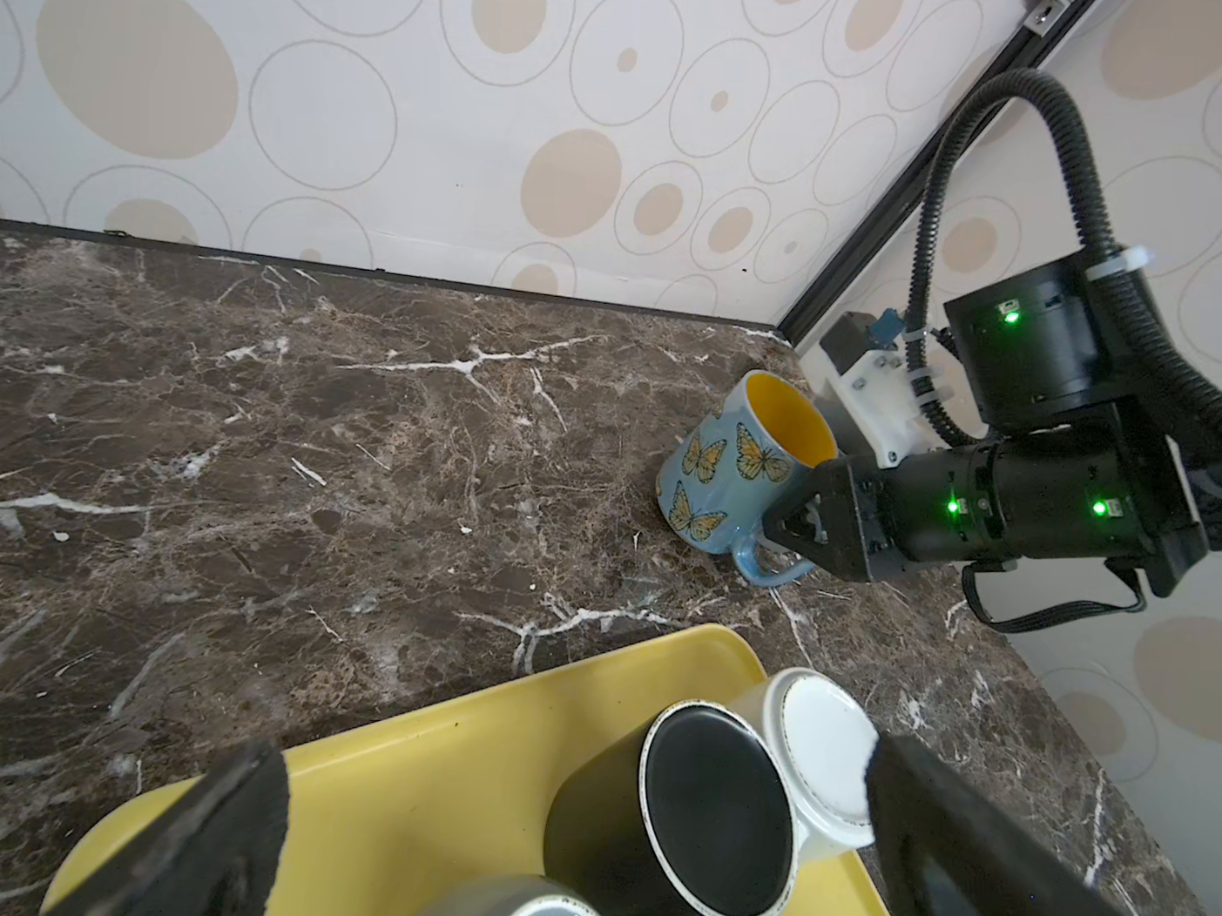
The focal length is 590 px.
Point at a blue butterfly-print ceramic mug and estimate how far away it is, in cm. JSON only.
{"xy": [737, 469], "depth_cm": 40.1}
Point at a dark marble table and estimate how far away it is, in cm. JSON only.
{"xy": [204, 461], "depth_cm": 34.2}
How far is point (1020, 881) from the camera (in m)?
0.063
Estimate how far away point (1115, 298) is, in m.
0.230
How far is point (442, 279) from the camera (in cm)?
58.4
